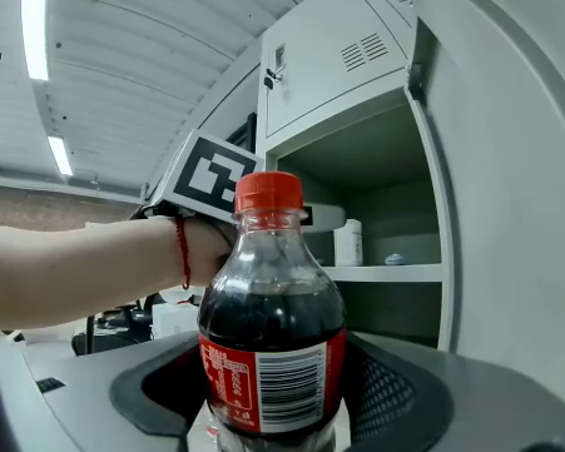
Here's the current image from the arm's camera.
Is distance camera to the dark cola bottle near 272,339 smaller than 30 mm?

no

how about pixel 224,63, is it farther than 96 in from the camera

no

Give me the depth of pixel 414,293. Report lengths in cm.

44.5

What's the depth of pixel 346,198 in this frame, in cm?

63.9

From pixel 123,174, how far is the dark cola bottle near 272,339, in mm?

4008

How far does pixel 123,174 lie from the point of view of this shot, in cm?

272.6

